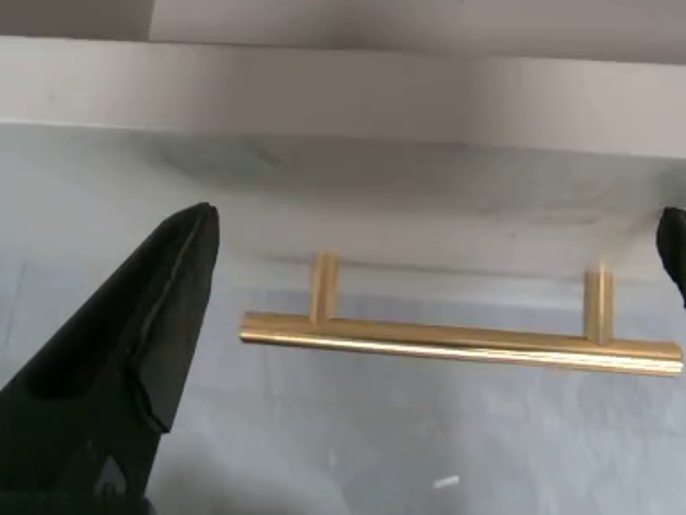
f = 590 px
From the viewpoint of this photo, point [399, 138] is 0.109 metres away.
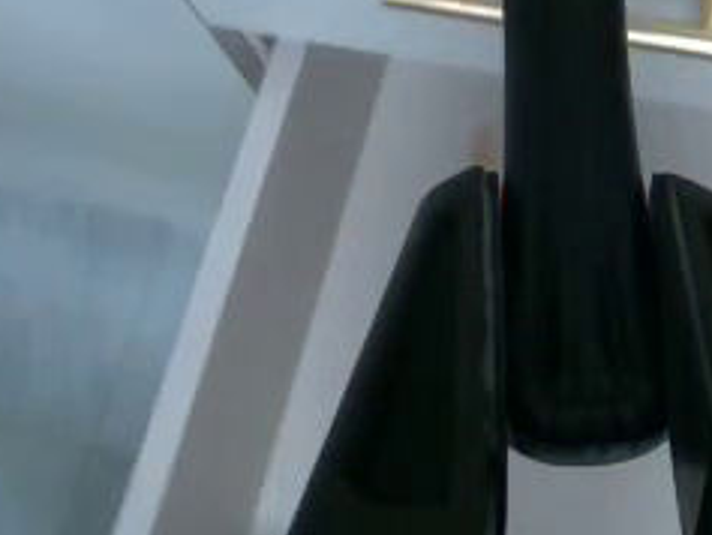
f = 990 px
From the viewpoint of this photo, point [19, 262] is 1.147 metres away.
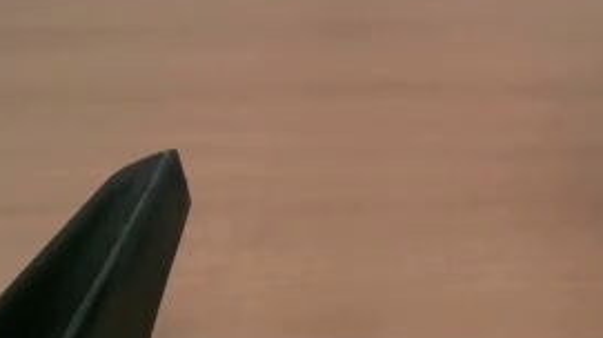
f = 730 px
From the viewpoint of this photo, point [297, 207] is 0.450 metres away.
